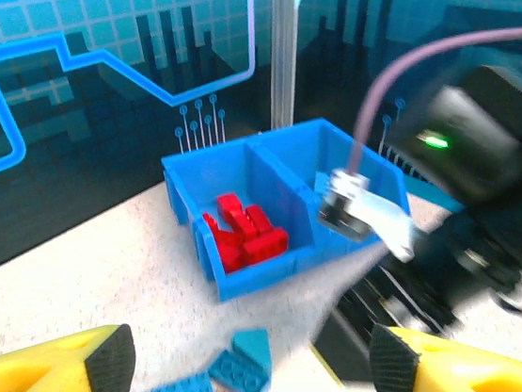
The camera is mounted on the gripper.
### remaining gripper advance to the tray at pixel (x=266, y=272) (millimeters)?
Approx. 313 millimeters.

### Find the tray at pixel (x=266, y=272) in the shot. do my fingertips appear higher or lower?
The fingertips are lower in the shot.

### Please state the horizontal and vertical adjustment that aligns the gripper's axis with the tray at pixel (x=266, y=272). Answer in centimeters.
Aligning the claw with the tray at pixel (x=266, y=272) in gripper coordinates takes 1.7 centimeters right and 21.0 centimeters down.

